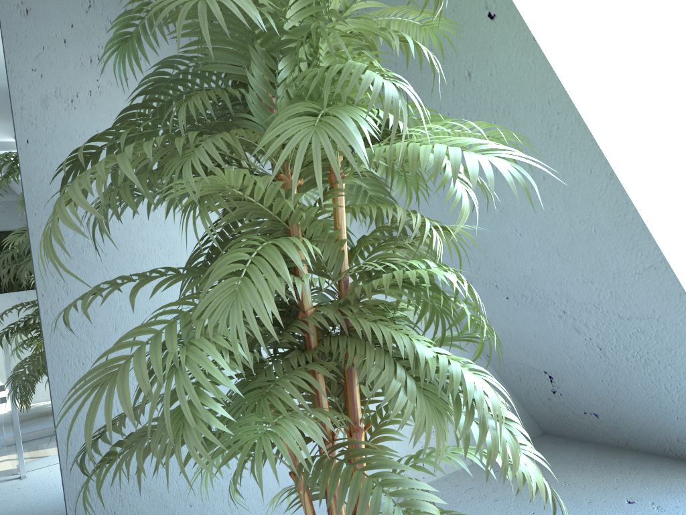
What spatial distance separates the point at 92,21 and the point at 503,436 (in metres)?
1.89

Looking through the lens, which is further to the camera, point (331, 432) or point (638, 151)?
point (638, 151)

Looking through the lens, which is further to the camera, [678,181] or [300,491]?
[678,181]

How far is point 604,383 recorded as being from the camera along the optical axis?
2.44 meters

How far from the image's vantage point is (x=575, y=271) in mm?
2078

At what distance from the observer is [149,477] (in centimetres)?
200

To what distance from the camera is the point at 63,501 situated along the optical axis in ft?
6.11

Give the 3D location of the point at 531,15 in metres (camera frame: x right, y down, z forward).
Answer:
(0.49, -0.63, 1.54)

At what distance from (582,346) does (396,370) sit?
1542mm

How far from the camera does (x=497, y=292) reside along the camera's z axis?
96.2 inches

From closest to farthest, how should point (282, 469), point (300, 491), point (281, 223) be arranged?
point (281, 223)
point (300, 491)
point (282, 469)

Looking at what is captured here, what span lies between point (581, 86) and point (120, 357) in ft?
4.58

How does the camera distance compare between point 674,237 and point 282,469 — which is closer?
point 674,237

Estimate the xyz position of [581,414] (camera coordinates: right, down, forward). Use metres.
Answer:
(1.10, 0.72, 2.73)

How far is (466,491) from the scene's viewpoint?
2.48 metres

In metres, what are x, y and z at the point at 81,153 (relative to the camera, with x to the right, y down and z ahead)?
(-0.47, -0.19, 1.06)

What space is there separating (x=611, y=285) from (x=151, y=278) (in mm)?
1591

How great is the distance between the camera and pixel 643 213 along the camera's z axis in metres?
1.75

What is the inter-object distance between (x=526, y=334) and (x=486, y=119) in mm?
1086

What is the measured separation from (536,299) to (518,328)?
261 mm

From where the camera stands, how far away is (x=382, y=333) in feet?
3.60

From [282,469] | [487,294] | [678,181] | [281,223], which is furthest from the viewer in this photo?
[487,294]

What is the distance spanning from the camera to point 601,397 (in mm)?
2532
